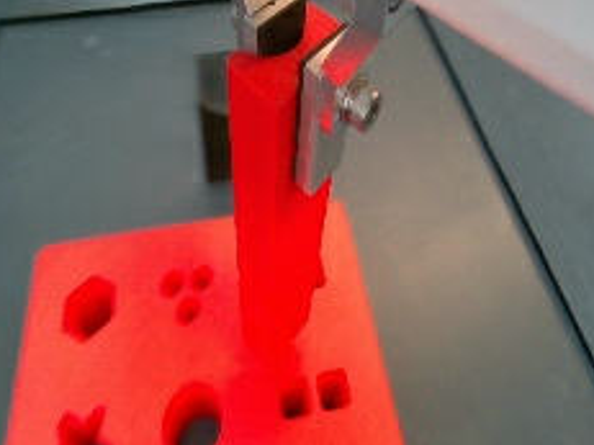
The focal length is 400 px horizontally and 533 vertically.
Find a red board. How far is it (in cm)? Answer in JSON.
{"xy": [129, 338], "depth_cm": 26.2}
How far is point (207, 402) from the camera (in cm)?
26.1
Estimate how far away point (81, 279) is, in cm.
28.1
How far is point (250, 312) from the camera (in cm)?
21.3
